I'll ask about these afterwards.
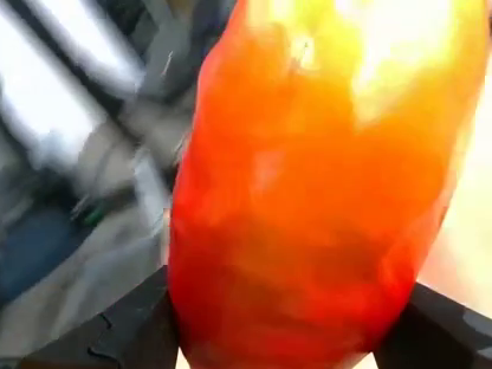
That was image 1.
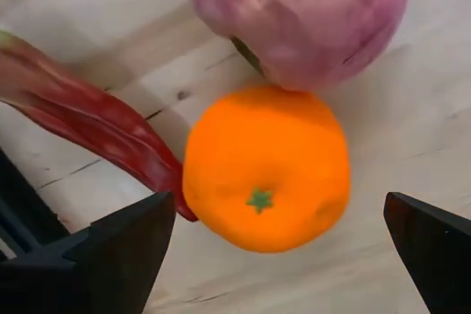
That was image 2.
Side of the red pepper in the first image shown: right.
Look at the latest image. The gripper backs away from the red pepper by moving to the right.
